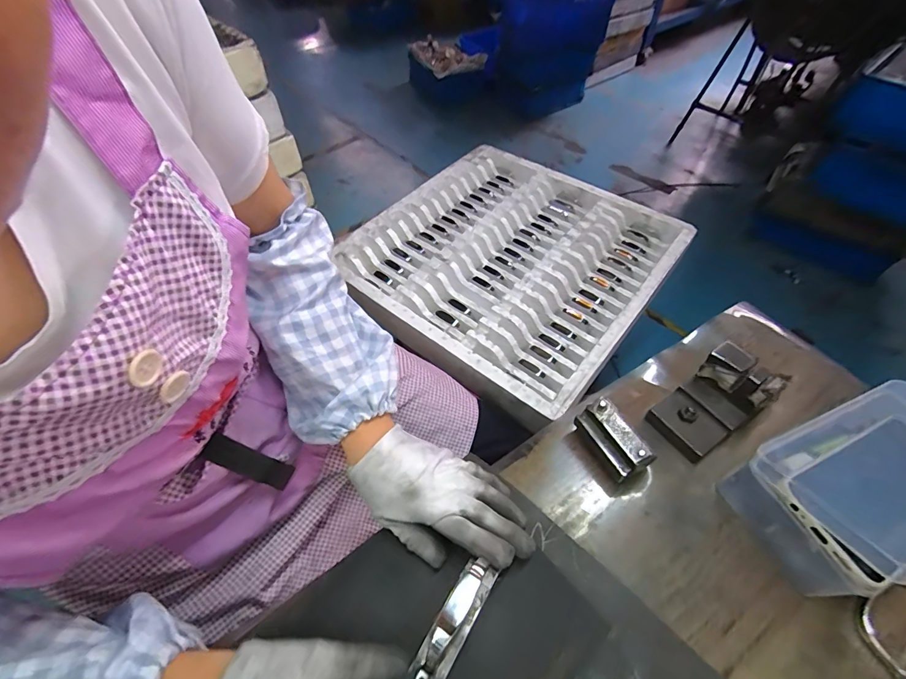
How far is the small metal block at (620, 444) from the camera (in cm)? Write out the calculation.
Edges: (588, 403), (639, 472)
True size ≈ 8.2 cm
Size in pixels = √((639 − 588)² + (472 − 403)²) = 86 px
Focal length ≈ 410 px
Distance from the camera = focal length × true size ÷ size in pixels = 410 × 8.2 ÷ 86 = 39.1 cm
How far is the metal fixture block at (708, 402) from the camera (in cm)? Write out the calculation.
Edges: (669, 441), (756, 360)
True size ≈ 11.7 cm
Size in pixels = √((756 − 669)² + (441 − 360)²) = 119 px
Distance from the camera = focal length × true size ÷ size in pixels = 410 × 11.7 ÷ 119 = 40.3 cm
